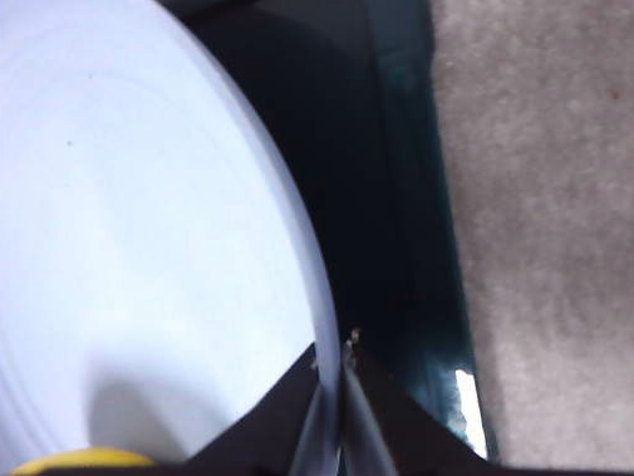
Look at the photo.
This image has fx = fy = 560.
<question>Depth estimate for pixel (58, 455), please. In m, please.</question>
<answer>roughly 0.187 m</answer>
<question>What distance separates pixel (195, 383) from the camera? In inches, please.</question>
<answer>roughly 7.2 in</answer>
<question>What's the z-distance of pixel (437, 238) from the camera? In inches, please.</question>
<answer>roughly 5.5 in</answer>
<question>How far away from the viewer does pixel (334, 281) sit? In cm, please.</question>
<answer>roughly 15.8 cm</answer>
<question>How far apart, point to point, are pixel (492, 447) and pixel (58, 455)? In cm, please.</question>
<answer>roughly 13.8 cm</answer>
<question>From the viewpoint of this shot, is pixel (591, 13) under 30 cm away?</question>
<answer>yes</answer>
